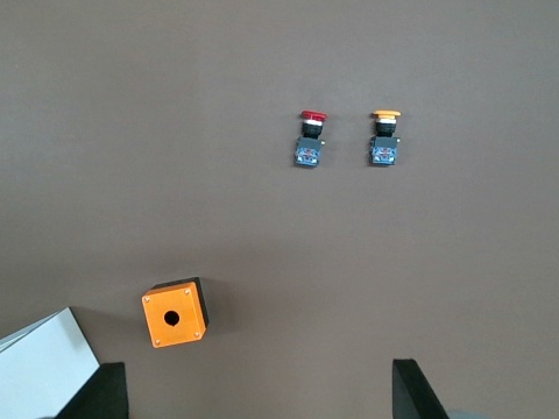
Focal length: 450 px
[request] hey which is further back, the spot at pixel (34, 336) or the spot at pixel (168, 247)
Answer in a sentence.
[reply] Depth comparison of the spot at pixel (34, 336) and the spot at pixel (168, 247): the farther is the spot at pixel (168, 247).
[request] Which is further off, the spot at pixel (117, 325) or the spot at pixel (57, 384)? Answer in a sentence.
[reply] Of the spot at pixel (117, 325) and the spot at pixel (57, 384), the camera is farther from the spot at pixel (117, 325).
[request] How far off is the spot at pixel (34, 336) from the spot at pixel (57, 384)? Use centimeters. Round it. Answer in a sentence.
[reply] The actual distance between the spot at pixel (57, 384) and the spot at pixel (34, 336) is close to 7 centimeters.
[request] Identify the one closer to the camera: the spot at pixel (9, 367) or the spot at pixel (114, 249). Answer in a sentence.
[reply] When the spot at pixel (9, 367) and the spot at pixel (114, 249) are compared by distance to the camera, the closer is the spot at pixel (9, 367).
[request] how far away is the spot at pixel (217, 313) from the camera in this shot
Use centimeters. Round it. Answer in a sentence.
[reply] The camera sees the spot at pixel (217, 313) at a depth of 70 centimeters.
